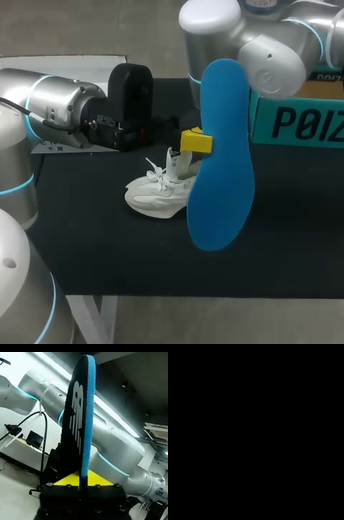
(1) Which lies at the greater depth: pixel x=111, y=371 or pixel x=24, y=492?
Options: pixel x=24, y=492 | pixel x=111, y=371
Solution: pixel x=111, y=371
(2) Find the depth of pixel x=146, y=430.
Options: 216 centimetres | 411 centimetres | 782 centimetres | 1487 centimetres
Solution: 411 centimetres
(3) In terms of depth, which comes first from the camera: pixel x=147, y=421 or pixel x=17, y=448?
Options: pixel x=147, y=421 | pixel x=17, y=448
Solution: pixel x=17, y=448
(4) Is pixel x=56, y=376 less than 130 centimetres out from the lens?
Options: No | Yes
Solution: No
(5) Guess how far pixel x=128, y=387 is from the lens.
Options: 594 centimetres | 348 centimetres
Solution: 348 centimetres
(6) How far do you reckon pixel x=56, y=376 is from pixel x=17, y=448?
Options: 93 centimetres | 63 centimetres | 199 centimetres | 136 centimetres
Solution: 199 centimetres
